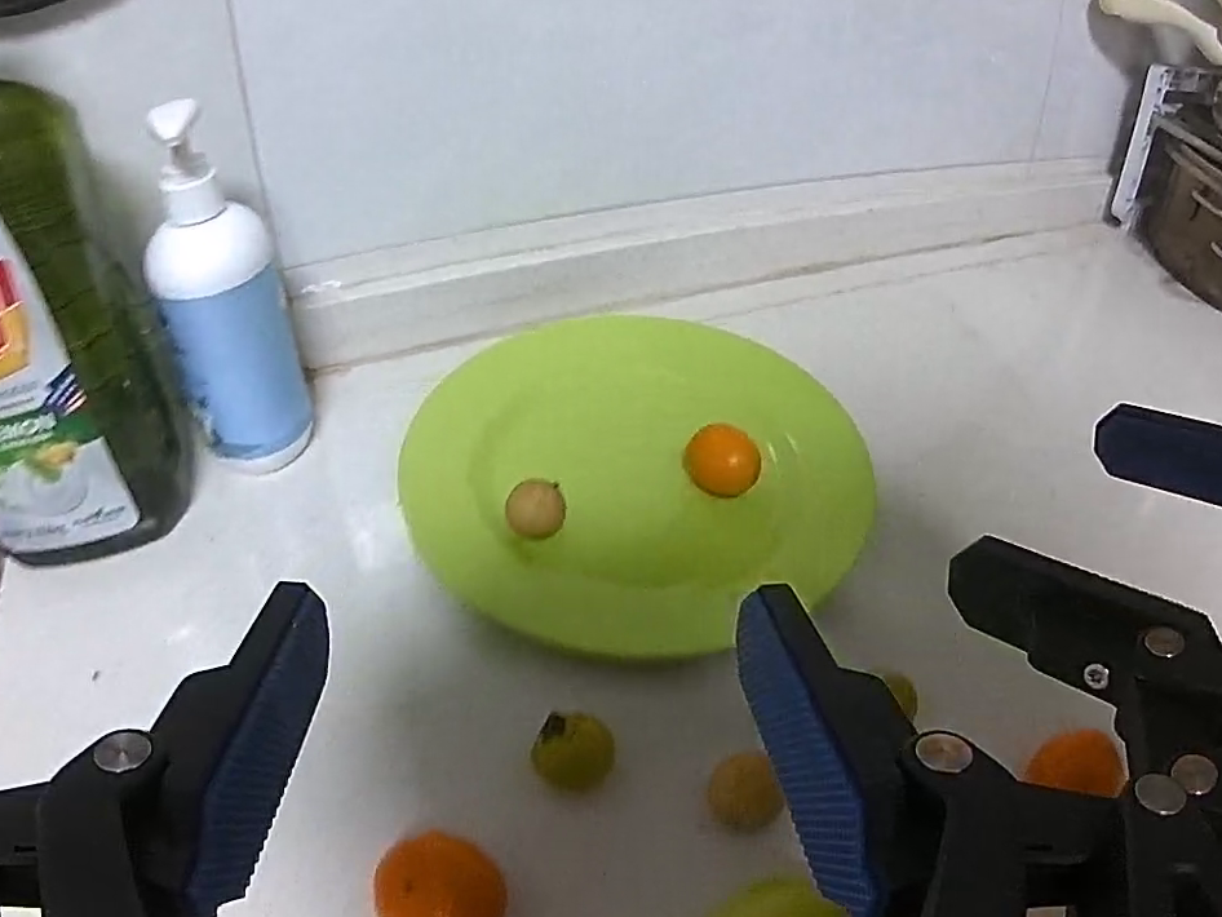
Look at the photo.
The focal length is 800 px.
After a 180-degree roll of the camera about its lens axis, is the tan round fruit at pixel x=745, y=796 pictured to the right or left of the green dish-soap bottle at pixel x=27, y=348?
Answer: left
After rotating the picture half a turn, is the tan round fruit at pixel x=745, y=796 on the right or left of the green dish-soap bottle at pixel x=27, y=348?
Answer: left
